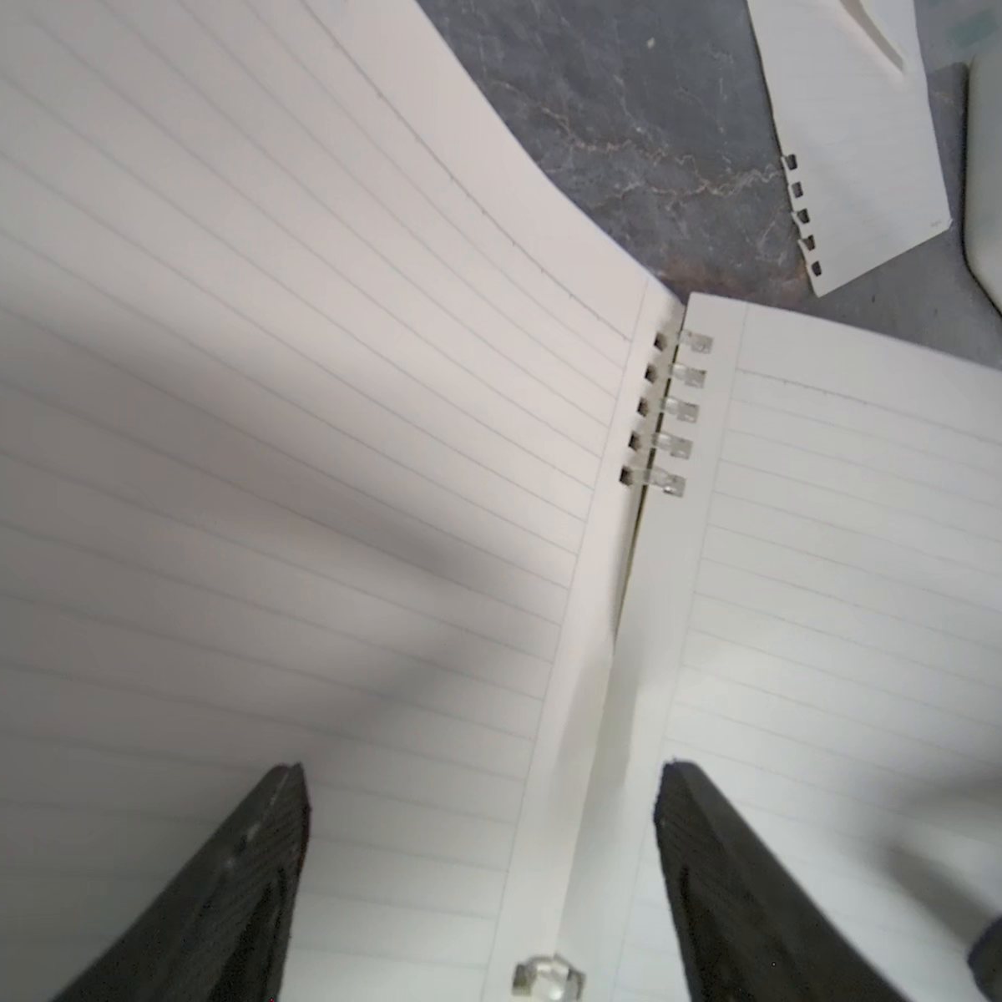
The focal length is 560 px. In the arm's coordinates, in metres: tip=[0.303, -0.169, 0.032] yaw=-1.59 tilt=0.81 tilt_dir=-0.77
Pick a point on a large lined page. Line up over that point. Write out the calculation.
Large lined page: at (140, 457)
Spot straight below the gripper: (409, 764)
Error right in the picture ≈ -0.049 m
Error up in the picture ≈ 0.054 m
Picture right, in the arm's axes = (cos(yaw), sin(yaw)) = (cos(-1.59), sin(-1.59)) = (-0.019, -1.000)
Picture up, in the arm's axes = (-sin(yaw), cos(yaw)) = (1.000, -0.019)
Move = error right · picture right + error up · picture up = -0.049 · (-0.019, -1.000) + 0.054 · (1.000, -0.019) = (0.055, 0.048) m
Target = tip + move = (0.303, -0.169) + (0.055, 0.048) = (0.358, -0.121) m
Distance to move = √(0.055² + 0.048²) = 0.073 m
Lined up before the move (within 0.02 m)? 0.073 ≥ 0.02, so no
